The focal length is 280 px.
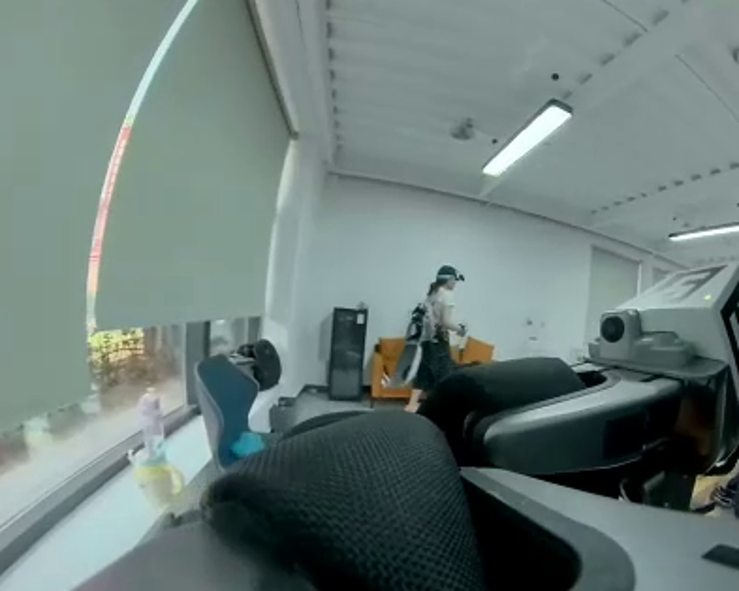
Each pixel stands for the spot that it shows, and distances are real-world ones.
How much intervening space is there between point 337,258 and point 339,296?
51.5 centimetres

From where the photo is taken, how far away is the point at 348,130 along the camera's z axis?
3219mm

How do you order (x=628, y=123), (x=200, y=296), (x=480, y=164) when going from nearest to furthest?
(x=200, y=296), (x=628, y=123), (x=480, y=164)

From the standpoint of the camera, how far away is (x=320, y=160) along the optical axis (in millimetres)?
3386

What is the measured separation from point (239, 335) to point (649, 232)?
6.568 meters

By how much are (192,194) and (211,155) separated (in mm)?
264

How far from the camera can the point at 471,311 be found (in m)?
3.930

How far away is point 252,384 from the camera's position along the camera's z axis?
1426 millimetres

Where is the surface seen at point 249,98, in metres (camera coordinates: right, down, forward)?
(-0.819, -1.266, 1.675)

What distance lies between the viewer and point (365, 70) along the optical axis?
86.79 inches

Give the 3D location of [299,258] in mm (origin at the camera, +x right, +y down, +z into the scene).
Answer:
(-726, -384, 3014)

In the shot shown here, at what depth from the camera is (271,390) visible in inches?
92.46

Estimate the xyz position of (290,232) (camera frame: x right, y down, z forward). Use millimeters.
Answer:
(-767, -609, 2781)

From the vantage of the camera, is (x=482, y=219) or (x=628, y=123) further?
(x=482, y=219)

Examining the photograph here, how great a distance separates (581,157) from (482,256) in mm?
1929

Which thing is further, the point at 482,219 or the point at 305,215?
the point at 482,219

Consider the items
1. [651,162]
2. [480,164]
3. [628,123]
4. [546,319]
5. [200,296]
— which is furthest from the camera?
[546,319]

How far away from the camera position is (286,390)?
2.631 m

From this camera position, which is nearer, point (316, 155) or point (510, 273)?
point (316, 155)

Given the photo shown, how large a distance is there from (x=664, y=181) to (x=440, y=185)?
3049mm

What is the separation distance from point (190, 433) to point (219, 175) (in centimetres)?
140.9

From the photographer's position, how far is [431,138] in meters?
3.085

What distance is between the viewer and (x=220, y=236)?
1716 mm
